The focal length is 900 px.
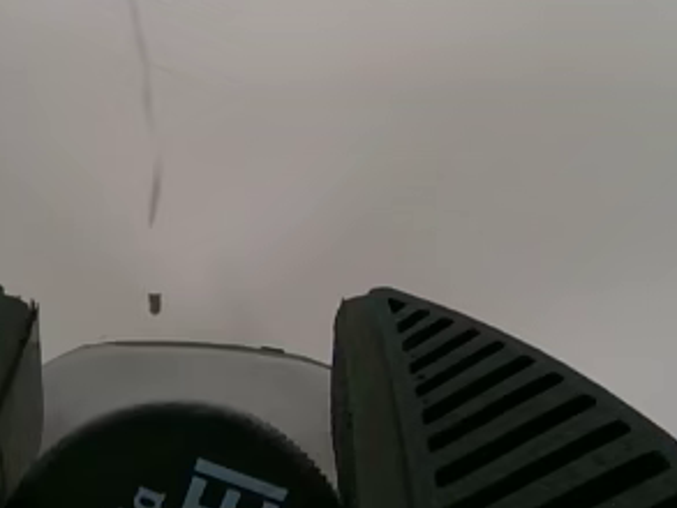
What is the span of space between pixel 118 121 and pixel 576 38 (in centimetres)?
16.4

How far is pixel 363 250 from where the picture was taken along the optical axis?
0.296m

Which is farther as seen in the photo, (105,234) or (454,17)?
(454,17)

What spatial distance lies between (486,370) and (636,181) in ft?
0.767

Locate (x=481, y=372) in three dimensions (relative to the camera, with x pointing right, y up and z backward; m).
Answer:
(0.016, -0.013, -0.103)

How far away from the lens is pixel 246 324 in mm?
283

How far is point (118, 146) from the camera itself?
0.291 meters

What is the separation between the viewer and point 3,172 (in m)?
0.282

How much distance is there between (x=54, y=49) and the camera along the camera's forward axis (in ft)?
0.968

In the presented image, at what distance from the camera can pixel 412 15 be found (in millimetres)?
320

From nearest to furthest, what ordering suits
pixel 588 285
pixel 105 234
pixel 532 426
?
pixel 532 426
pixel 105 234
pixel 588 285

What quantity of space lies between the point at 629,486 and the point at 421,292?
20.8 cm

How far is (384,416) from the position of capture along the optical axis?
9.6 centimetres

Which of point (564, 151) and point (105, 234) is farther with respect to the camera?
point (564, 151)

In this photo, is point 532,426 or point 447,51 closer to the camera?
point 532,426

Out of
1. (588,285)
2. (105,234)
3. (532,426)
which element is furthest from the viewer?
(588,285)

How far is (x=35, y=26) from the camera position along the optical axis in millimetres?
296

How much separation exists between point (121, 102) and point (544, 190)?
0.475 ft

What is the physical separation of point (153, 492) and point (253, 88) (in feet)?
0.736

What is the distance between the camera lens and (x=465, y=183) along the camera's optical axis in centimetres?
30.7

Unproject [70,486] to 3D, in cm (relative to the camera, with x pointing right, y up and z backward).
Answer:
(-2.8, -2.5, -9.4)

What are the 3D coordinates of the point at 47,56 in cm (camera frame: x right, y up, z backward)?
(-9.8, 6.7, -29.4)

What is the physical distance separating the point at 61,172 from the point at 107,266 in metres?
0.035
